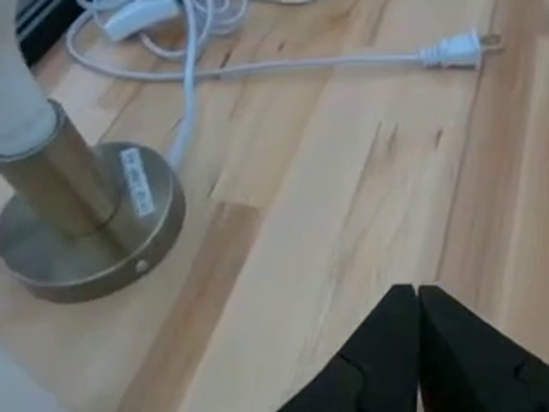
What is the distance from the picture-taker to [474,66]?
0.35 metres

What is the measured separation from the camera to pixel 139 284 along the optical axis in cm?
30.3

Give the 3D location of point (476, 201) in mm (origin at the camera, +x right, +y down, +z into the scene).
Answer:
(108, -2, 287)

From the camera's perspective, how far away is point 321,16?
1.365 ft

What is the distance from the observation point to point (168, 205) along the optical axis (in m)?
0.31

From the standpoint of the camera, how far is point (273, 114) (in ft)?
1.18

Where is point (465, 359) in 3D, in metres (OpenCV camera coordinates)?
(0.025, 0.020, 0.070)

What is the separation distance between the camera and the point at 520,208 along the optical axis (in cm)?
27.7

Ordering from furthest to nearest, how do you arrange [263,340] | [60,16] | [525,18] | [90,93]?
[60,16] > [90,93] > [525,18] > [263,340]

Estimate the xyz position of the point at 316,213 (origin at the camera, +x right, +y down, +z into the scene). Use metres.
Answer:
(0.024, 0.004, 0.306)

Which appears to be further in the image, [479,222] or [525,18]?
[525,18]

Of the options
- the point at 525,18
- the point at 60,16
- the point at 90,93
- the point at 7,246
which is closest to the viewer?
the point at 7,246

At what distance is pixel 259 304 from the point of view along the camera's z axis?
27.9cm

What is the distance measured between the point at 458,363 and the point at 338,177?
250 mm

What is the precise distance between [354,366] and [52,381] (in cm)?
24.6

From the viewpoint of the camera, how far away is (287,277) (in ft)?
0.94

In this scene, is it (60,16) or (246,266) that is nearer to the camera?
(246,266)

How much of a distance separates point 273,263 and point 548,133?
0.574 feet

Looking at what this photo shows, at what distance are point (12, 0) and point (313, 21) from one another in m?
0.24

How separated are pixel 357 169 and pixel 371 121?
39mm

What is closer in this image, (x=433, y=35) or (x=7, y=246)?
(x=7, y=246)

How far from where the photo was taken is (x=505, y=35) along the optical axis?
1.189 ft

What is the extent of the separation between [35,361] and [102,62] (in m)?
0.23
